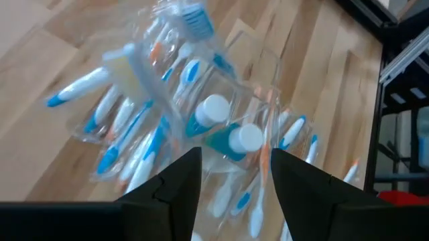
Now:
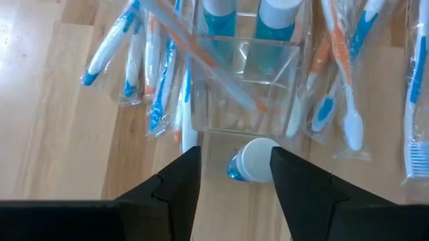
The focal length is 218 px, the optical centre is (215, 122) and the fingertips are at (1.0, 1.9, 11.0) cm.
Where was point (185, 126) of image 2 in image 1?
[135, 180]
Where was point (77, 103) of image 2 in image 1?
[24, 115]
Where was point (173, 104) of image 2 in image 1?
[127, 157]
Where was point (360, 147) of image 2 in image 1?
[256, 236]
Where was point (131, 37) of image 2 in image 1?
[112, 85]
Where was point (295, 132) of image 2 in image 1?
[221, 214]
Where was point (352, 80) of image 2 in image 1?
[265, 184]
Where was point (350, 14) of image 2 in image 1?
[276, 136]
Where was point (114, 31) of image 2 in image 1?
[98, 71]
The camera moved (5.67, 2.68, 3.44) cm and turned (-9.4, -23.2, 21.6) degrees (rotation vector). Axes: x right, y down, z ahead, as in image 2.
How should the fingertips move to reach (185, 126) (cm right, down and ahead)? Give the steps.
In image 1: (135, 180)
Lens distortion: small
Corrected for the turn = (135, 180) rotated by (9.4, 23.2, -21.6) degrees = (244, 149)
Disparity in x = 244 − 185 = 59 px
Pixels from centre = 244 − 215 = 29 px
Depth = (focal length × move right − pixels from centre × move ahead) / disparity = (218 × 5.67 − 29 × 3.44) / 59 = (1236.06 − 99.76) / 59 = 1136.3 / 59 = 19.3 cm
Right of the camera = (x − centre x) × depth / focal length = (185 − 215) × 19.3 / 218 = -2.7 cm
Down from the camera = (y − centre y) × depth / focal length = (126 − 122) × 19.3 / 218 = 0.4 cm
Offset = (right, down, depth) − fingertips = (-2.7, 0.4, 19.3) − (1.0, 1.9, 11.0) = (-3.7, -1.5, 8.3) cm
Between the fingers? no
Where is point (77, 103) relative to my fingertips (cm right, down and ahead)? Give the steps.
In image 1: (24, 115)
Lens distortion: small
Corrected for the turn = (24, 115) rotated by (9.4, 23.2, -21.6) degrees = (145, 126)
Disparity in x = 145 − 77 = 68 px
Pixels from centre = 145 − 215 = -70 px
Depth = (focal length × move right − pixels from centre × move ahead) / disparity = (218 × 5.67 − (-70) × 3.44) / 68 = (1236.06 − (-240.8)) / 68 = 1476.86 / 68 = 21.7 cm
Right of the camera ≈ -13.9 cm
Down from the camera ≈ -1.9 cm
Offset = (right, down, depth) − fingertips = (-13.9, -1.9, 21.7) − (1.0, 1.9, 11.0) = (-14.9, -3.8, 10.7) cm
Between the fingers? no
